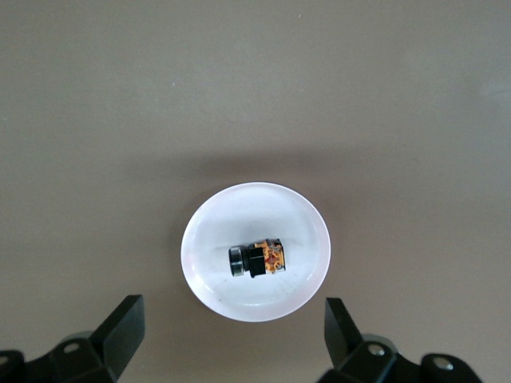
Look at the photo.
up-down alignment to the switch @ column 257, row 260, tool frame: down: 4.4 centimeters
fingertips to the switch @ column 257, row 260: 20.4 centimeters
